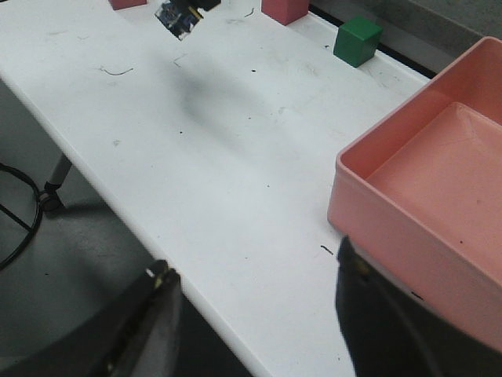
Relative to the green cube at pixel (x=358, y=38), is steering to the left a move toward or away from it?
away from
The green cube at pixel (x=358, y=38) would end up on which side, right or left, if the picture were turned through 360°?
right
